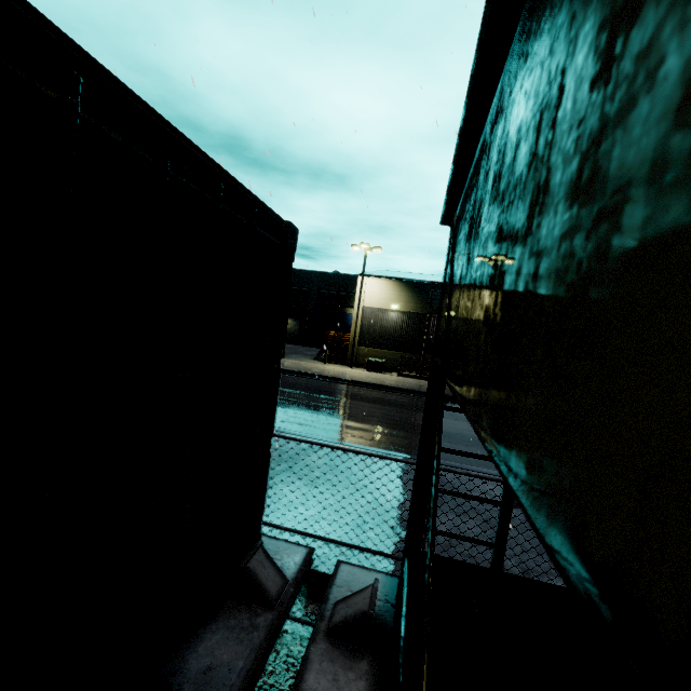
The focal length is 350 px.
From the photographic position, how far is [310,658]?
79.4 inches

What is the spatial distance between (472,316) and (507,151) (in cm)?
43

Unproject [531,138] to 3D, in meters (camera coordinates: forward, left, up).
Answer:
(0.63, -0.34, 0.37)

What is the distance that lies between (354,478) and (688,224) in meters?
8.09

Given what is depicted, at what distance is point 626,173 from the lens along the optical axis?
0.29 metres

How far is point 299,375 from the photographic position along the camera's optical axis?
22.1 meters

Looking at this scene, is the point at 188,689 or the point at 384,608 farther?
the point at 384,608

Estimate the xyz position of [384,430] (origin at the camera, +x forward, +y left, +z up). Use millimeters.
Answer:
(12680, -1446, -3110)

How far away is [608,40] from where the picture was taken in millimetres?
364

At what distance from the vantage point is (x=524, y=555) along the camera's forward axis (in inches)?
224

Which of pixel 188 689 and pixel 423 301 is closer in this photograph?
pixel 188 689

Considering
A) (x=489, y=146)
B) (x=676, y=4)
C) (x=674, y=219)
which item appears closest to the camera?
(x=674, y=219)

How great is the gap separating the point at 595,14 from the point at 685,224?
381 mm

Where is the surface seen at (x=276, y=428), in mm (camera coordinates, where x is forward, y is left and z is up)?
(10430, 2070, -2493)

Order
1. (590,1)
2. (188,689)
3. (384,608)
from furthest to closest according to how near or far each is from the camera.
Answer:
(384,608)
(188,689)
(590,1)

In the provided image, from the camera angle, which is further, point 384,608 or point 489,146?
point 384,608

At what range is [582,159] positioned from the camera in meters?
0.39

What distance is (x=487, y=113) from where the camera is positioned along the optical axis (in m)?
1.33

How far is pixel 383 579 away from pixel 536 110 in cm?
310

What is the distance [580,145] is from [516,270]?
0.23 m

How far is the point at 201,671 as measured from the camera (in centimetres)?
187

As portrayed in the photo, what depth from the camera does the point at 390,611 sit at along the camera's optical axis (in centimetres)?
242

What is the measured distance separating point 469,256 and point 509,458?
99 centimetres
